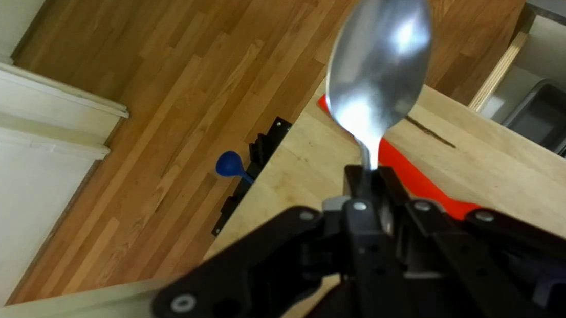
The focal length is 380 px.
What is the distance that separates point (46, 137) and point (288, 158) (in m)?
1.405

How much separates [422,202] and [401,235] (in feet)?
0.045

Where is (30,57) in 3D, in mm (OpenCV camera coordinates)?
(-1384, -562, 2113)

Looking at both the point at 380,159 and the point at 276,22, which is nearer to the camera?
the point at 380,159

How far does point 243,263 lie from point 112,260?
1777 millimetres

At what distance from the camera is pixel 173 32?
1736 mm

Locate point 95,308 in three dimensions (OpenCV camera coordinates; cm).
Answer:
(-41.8, 33.4, 86.6)

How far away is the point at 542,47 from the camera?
0.441 m

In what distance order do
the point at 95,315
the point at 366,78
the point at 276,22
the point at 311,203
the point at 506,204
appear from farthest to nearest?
the point at 276,22 → the point at 95,315 → the point at 311,203 → the point at 506,204 → the point at 366,78

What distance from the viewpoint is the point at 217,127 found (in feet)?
5.121

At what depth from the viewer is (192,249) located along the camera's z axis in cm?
151.6

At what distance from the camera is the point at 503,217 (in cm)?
11.7

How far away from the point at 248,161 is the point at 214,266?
1365 millimetres

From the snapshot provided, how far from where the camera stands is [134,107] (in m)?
1.757

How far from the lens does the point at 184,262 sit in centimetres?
152.2

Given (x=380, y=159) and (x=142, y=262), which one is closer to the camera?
(x=380, y=159)

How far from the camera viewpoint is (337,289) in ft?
0.303

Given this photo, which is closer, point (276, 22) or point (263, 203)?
point (263, 203)

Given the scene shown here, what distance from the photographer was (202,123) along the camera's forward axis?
159.1 centimetres

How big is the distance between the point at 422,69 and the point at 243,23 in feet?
5.124

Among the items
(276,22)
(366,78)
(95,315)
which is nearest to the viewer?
(366,78)

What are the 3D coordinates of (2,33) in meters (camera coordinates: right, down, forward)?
(-1.505, -0.674, 2.071)
